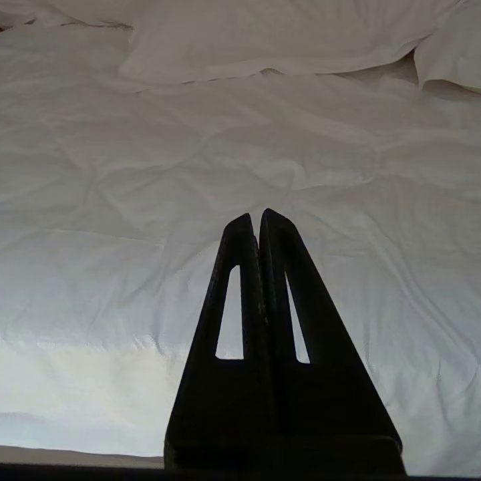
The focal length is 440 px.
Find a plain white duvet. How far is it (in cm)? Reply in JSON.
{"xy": [8, 221], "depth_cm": 60.8}
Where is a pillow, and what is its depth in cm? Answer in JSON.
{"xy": [201, 39], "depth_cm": 91.3}
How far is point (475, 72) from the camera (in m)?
0.785
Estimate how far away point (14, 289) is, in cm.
53.3
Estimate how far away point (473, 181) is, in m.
0.654
